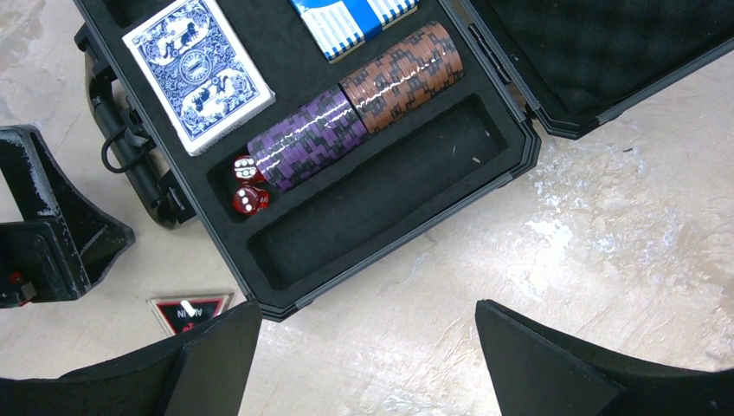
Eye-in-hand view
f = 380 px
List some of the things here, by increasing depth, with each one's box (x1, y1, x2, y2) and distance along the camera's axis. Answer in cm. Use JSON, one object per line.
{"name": "brown poker chip stack", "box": [340, 22, 463, 133], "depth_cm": 21.6}
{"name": "black poker case", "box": [75, 0, 734, 321], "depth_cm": 21.7}
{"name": "purple poker chip stack", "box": [248, 86, 368, 191], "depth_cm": 22.0}
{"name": "blue and white box", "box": [123, 0, 275, 156], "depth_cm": 23.9}
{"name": "red die", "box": [234, 155, 266, 184], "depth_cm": 24.7}
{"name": "red die", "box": [233, 185, 270, 216], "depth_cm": 24.7}

